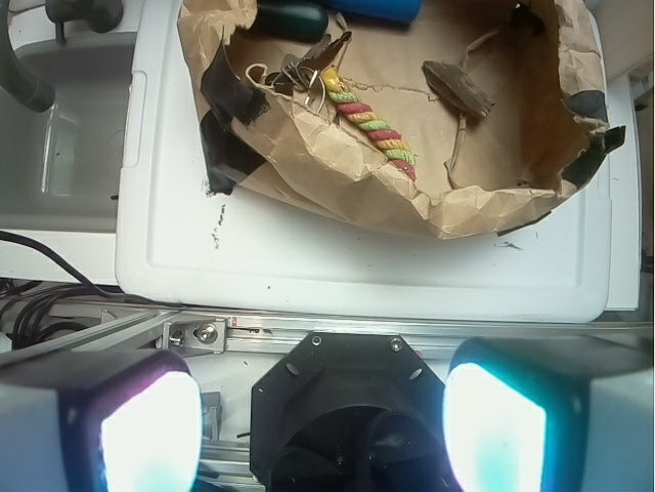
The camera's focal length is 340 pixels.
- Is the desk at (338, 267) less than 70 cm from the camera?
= Yes.
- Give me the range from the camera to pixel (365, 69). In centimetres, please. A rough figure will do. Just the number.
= 28
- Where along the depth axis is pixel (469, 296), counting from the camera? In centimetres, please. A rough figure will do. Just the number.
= 28
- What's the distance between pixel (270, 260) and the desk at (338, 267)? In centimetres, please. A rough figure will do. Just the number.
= 6
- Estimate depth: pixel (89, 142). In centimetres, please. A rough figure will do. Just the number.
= 32
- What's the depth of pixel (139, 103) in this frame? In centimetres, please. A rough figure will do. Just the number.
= 28
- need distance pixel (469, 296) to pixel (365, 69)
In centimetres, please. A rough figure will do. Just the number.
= 21
